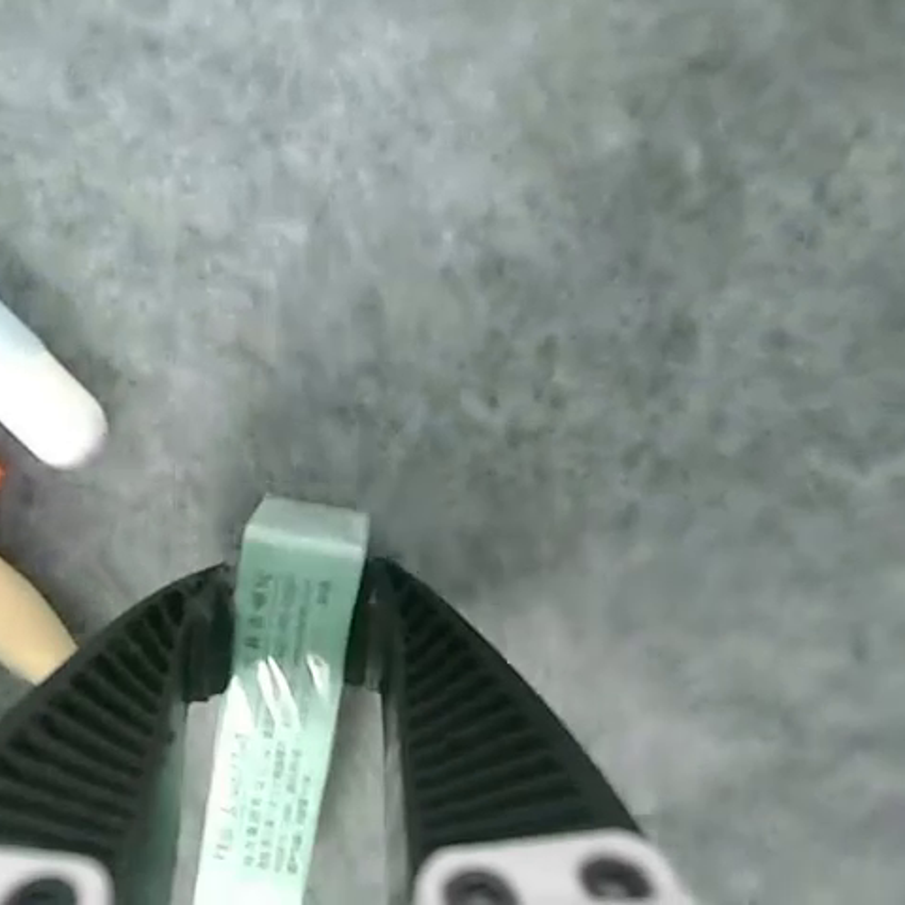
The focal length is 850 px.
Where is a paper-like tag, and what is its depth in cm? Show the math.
Position in the image: (302, 551)
Endpoints: (224, 699), (336, 717)
Size in the image = sqrt((336 - 224)^2 + (717 - 699)^2) = 113 px
Physical size: about 1.6 cm
Distance from the camera = focal length * physical size / size in the image = 850 * 1.6 / 113 = 12.0 cm
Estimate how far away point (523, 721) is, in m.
0.095
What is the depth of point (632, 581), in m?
0.123
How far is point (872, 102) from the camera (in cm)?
10.9
